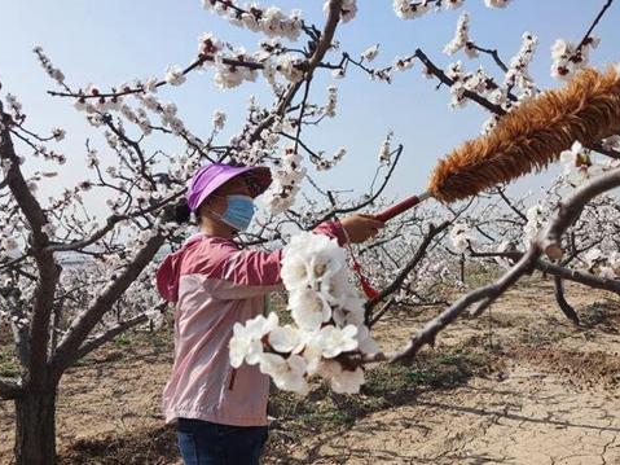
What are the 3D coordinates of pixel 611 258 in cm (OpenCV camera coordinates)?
(331, 28, 693)

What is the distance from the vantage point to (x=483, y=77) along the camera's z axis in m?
4.44

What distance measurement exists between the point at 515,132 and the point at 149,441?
512cm

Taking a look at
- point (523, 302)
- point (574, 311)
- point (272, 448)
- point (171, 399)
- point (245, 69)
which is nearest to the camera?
point (171, 399)

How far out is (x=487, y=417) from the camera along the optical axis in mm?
5953

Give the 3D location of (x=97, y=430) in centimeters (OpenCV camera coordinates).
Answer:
(-208, 195, 638)

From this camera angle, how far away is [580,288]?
45.2 ft

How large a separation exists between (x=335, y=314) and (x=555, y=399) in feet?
18.4

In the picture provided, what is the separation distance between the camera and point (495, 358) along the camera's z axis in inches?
310

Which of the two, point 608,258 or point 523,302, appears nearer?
point 608,258

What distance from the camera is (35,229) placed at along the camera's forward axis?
4.65m

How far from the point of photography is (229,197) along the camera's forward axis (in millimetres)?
2788

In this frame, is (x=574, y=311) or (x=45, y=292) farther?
(x=574, y=311)

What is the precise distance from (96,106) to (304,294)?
4216 mm

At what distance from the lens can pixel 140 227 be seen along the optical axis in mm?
6115

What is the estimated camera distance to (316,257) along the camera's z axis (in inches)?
56.1

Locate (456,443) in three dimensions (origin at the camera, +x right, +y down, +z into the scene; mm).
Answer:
(1249, 1801, 5432)

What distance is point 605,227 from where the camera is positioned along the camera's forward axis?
13388 millimetres

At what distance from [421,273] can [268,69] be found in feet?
30.9

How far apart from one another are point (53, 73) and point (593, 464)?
5.54 meters

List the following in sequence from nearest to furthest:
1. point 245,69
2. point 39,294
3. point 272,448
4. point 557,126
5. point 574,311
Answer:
point 557,126 < point 245,69 < point 39,294 < point 272,448 < point 574,311

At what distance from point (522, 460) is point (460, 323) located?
17.5 feet

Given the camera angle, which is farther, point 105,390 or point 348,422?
point 105,390
